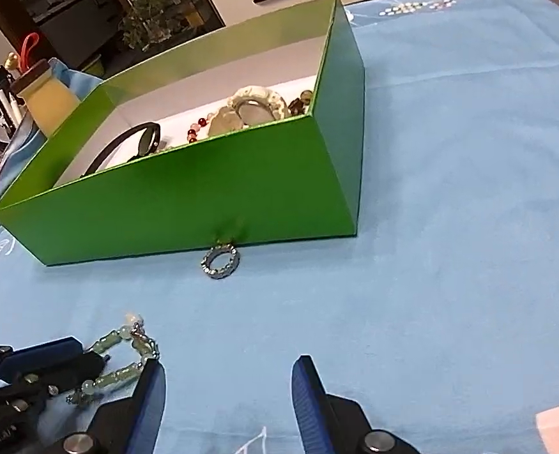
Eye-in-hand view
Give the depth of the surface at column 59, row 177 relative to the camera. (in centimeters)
~33 cm
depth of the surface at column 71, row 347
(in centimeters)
~20 cm
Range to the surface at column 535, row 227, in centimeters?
~16 cm
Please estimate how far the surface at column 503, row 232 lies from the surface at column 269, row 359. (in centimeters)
~13 cm
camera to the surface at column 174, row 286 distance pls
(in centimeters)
~22 cm
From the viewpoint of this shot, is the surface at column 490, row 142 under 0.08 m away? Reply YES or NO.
NO
